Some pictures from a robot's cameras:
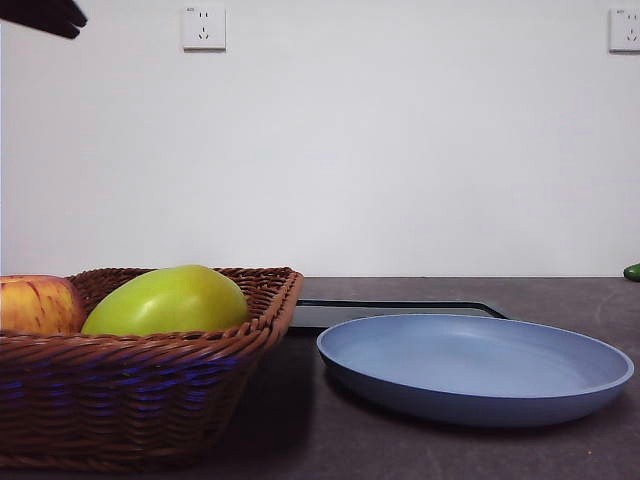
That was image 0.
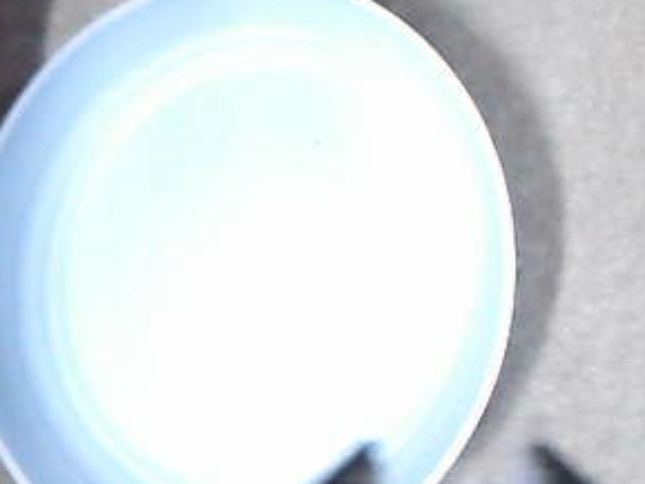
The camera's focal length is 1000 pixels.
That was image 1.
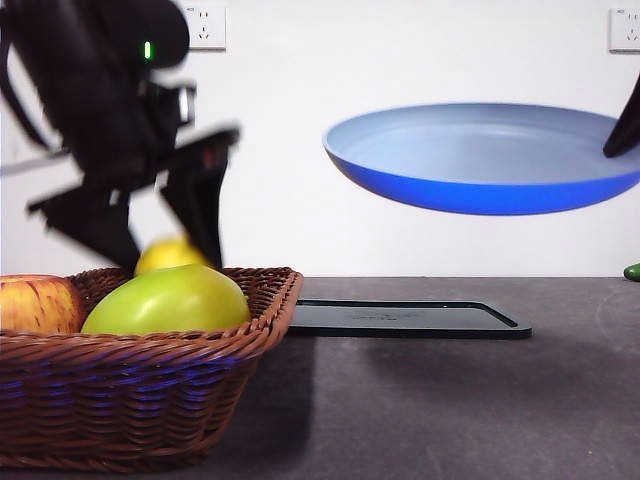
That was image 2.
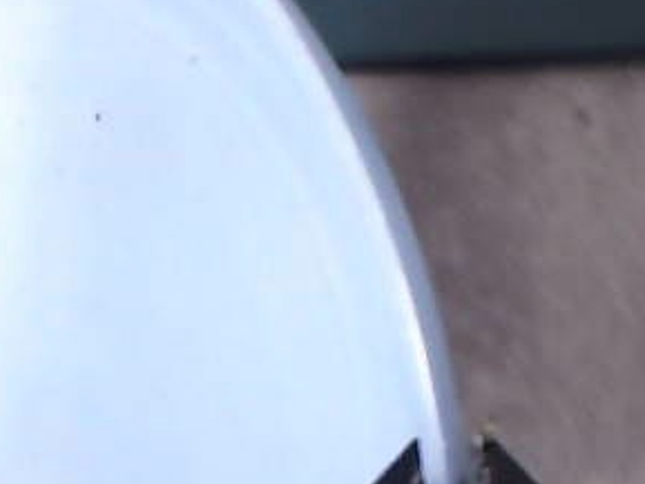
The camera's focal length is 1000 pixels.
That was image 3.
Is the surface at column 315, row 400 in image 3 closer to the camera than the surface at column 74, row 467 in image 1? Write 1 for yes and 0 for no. 1
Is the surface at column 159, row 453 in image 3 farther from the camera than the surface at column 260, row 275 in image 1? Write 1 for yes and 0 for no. 0
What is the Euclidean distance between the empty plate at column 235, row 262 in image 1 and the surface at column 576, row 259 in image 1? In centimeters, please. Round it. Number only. 12
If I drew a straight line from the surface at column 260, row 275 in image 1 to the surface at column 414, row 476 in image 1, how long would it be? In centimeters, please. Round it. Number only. 9
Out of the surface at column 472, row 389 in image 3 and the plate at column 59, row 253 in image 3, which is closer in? plate at column 59, row 253 in image 3
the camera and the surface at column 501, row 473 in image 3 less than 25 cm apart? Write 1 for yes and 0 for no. 1
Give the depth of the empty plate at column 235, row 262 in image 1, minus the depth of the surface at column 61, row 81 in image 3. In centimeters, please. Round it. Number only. 18
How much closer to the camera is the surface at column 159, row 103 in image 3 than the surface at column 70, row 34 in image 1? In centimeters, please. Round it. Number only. 23
